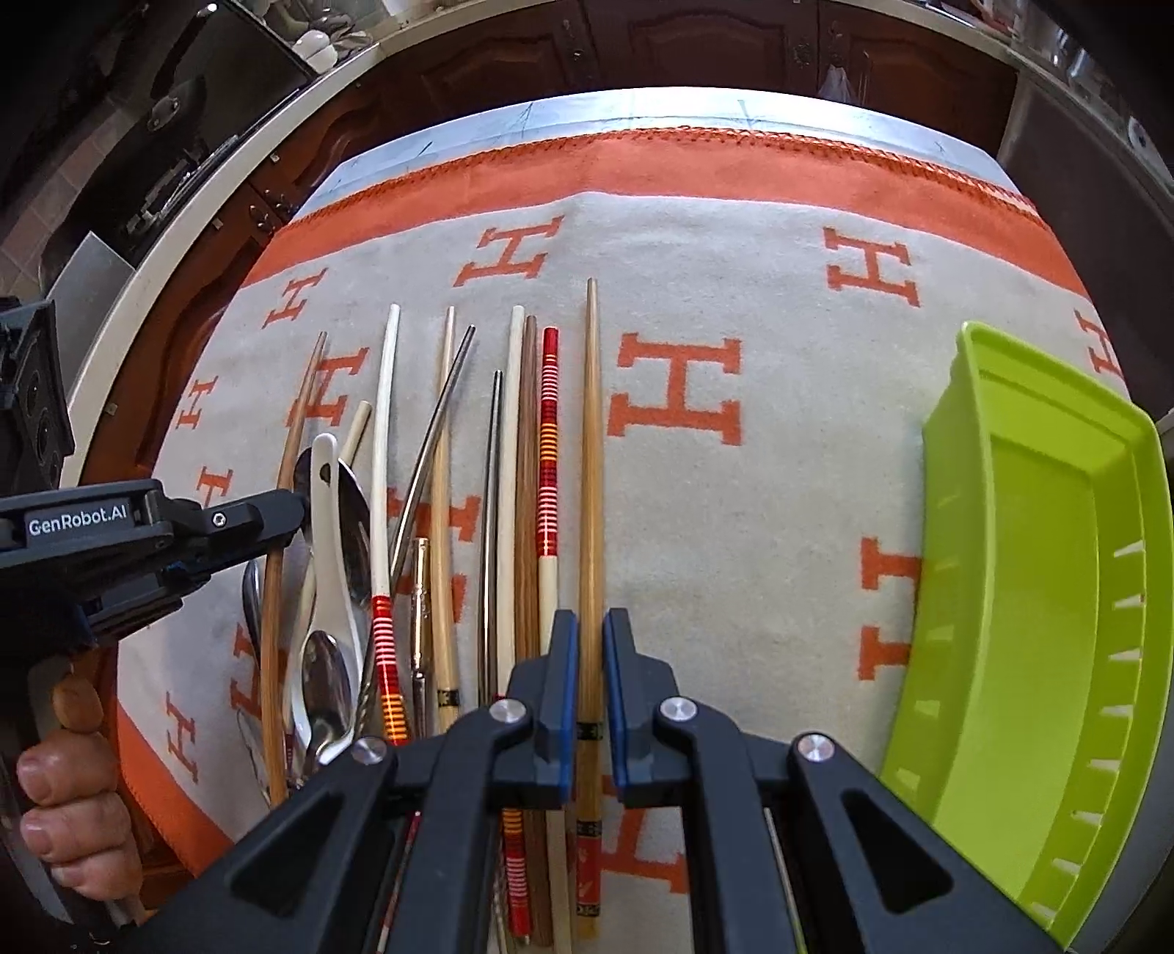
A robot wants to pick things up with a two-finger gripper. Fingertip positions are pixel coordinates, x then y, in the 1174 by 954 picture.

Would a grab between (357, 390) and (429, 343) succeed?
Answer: Yes

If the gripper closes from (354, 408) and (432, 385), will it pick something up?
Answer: Yes

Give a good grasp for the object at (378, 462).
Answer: [[367, 398], [418, 374]]

